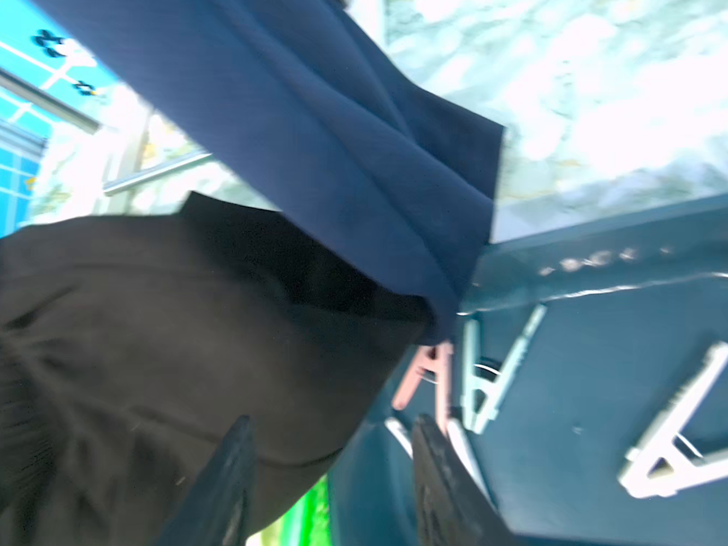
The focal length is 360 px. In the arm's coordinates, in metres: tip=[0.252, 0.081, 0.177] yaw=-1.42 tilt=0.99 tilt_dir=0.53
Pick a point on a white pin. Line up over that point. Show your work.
White pin: at (682, 407)
Going straight down, the gripper lands at: (451, 421)
Error right in the image: about 0.107 m
Error up in the image: about 0.008 m
Image right, in the arm's axes = (cos(yaw), sin(yaw)) = (cos(-1.42), sin(-1.42)) = (0.150, -0.989)
Image up, in the arm's axes = (-sin(yaw), cos(yaw)) = (0.989, 0.150)
Move = error right * image right + error up * image up = 0.107 * (0.150, -0.989) + 0.008 * (0.989, 0.150) = (0.024, -0.105) m
New position = tip + move = (0.252, 0.081) + (0.024, -0.105) = (0.276, -0.024) m
Distance to move = sqrt(0.024^2 + (-0.105)^2) = 0.108 m
Lined up before moving (within 0.02 m)? 0.108 >= 0.02, so no
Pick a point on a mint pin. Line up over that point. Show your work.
Mint pin: at (468, 384)
Going straight down, the gripper lands at: (451, 421)
Error right in the image: about 0.013 m
Error up in the image: about 0.018 m
Image right, in the arm's axes = (cos(yaw), sin(yaw)) = (cos(-1.42), sin(-1.42)) = (0.150, -0.989)
Image up, in the arm's axes = (-sin(yaw), cos(yaw)) = (0.989, 0.150)
Move = error right * image right + error up * image up = 0.013 * (0.150, -0.989) + 0.018 * (0.989, 0.150) = (0.020, -0.010) m
New position = tip + move = (0.252, 0.081) + (0.020, -0.010) = (0.272, 0.071) m
Distance to move = sqrt(0.020^2 + (-0.010)^2) = 0.022 m
Lined up before moving (within 0.02 m)? 0.022 >= 0.02, so no
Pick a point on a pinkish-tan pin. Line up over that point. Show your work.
Pinkish-tan pin: at (418, 371)
Going straight down, the gripper lands at: (451, 421)
Error right in the image: about -0.016 m
Error up in the image: about 0.027 m
Image right, in the arm's axes = (cos(yaw), sin(yaw)) = (cos(-1.42), sin(-1.42)) = (0.150, -0.989)
Image up, in the arm's axes = (-sin(yaw), cos(yaw)) = (0.989, 0.150)
Move = error right * image right + error up * image up = -0.016 * (0.150, -0.989) + 0.027 * (0.989, 0.150) = (0.024, 0.020) m
New position = tip + move = (0.252, 0.081) + (0.024, 0.020) = (0.276, 0.101) m
Distance to move = sqrt(0.024^2 + 0.020^2) = 0.031 m
Lined up before moving (within 0.02 m)? 0.031 >= 0.02, so no
